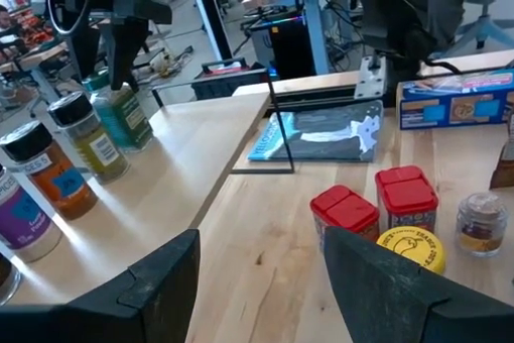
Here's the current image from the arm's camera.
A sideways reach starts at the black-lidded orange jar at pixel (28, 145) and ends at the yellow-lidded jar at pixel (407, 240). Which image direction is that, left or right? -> Right.
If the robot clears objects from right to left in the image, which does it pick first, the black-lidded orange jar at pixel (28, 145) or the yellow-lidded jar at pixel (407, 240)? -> The yellow-lidded jar.
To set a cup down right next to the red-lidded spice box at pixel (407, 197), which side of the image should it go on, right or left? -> Right.
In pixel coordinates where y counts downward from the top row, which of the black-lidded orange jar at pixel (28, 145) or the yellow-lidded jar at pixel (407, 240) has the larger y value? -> The yellow-lidded jar.
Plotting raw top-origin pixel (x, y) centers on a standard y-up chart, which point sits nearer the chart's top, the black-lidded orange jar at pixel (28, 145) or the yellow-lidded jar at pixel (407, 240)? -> The yellow-lidded jar.
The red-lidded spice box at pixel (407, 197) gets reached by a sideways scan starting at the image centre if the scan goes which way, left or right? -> Right.
